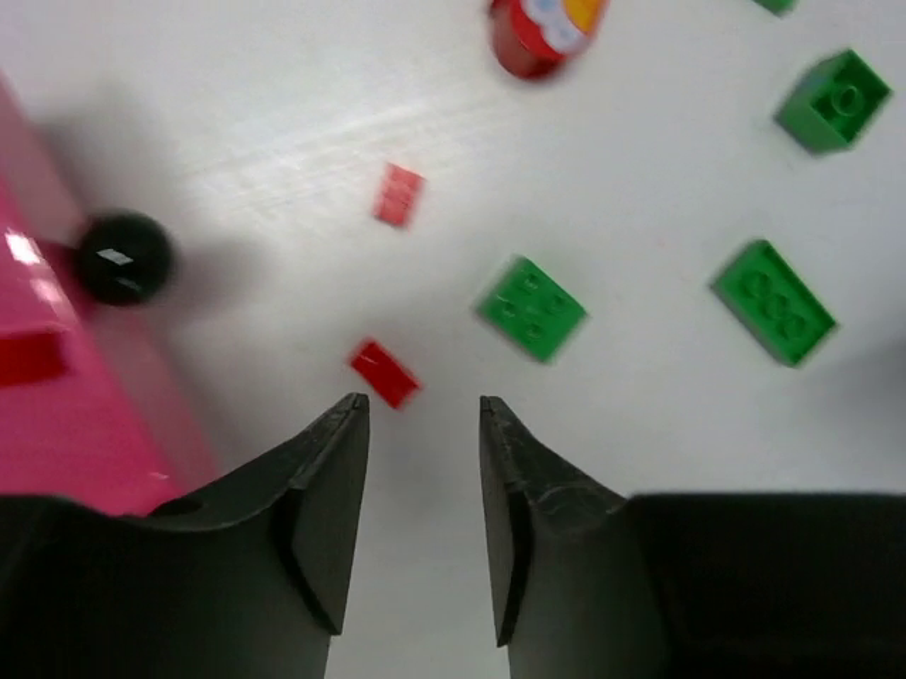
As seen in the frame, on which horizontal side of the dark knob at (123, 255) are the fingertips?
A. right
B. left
A.
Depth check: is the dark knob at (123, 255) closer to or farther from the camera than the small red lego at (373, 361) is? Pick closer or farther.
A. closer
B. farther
A.
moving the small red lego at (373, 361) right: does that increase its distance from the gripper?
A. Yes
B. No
B.
